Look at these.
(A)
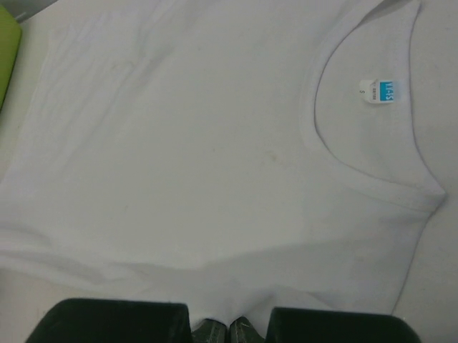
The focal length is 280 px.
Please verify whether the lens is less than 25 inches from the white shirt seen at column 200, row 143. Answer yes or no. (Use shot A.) yes
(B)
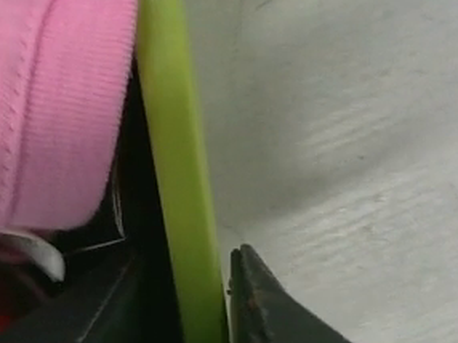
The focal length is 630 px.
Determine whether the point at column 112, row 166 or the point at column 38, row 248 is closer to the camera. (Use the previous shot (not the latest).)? the point at column 112, row 166
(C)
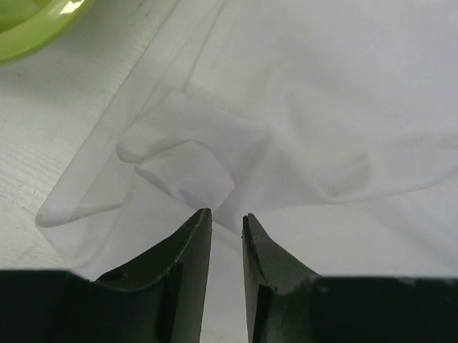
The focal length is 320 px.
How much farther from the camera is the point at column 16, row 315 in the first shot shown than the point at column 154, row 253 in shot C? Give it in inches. 10.7 inches
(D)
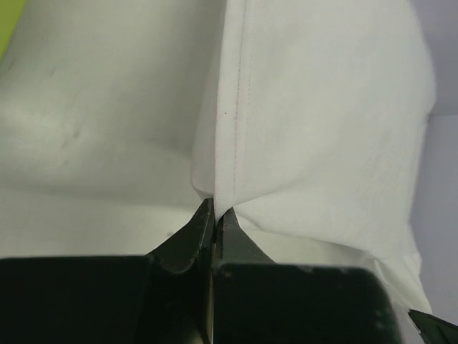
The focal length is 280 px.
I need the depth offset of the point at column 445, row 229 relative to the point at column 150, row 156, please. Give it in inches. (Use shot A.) -4.0 inches
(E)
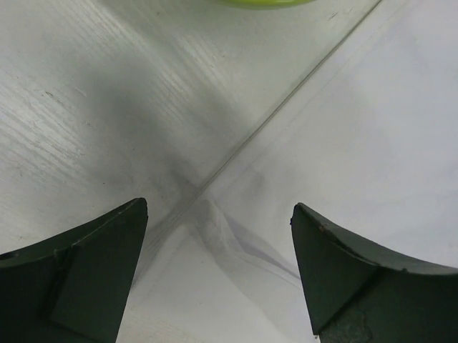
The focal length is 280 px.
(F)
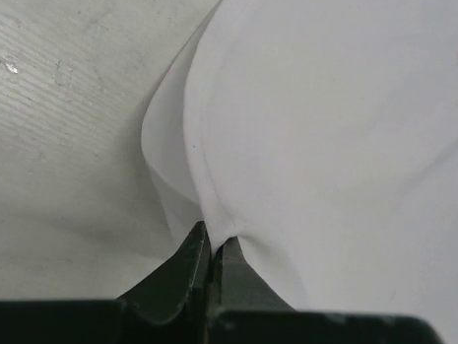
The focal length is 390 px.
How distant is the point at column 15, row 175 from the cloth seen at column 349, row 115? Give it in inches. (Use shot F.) 8.6 inches
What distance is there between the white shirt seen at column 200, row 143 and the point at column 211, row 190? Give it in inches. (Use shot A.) 1.8 inches
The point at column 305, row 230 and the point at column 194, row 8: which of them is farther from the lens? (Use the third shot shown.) the point at column 305, row 230
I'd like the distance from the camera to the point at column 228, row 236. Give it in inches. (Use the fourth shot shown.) 3.7 inches
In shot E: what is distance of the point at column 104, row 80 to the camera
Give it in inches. 5.4 inches
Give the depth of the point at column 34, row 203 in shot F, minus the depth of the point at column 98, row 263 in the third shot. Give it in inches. -1.4 inches
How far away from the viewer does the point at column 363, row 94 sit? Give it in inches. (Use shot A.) 8.1 inches
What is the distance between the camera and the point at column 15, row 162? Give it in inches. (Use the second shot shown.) 3.7 inches
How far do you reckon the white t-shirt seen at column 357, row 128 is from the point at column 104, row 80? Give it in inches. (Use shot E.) 6.3 inches
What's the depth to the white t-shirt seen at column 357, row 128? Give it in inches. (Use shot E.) 7.5 inches
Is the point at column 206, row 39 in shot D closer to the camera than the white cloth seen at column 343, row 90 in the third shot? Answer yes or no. no
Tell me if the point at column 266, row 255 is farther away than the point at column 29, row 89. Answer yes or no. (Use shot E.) yes
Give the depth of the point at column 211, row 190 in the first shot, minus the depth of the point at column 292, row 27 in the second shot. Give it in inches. 2.9 inches
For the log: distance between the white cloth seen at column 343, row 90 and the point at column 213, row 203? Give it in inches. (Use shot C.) 4.8 inches
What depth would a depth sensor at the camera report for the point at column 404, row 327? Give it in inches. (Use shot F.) 1.2 inches
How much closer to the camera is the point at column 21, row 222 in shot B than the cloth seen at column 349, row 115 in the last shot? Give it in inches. 7.2 inches
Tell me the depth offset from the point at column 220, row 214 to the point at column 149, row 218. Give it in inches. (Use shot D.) 5.2 inches
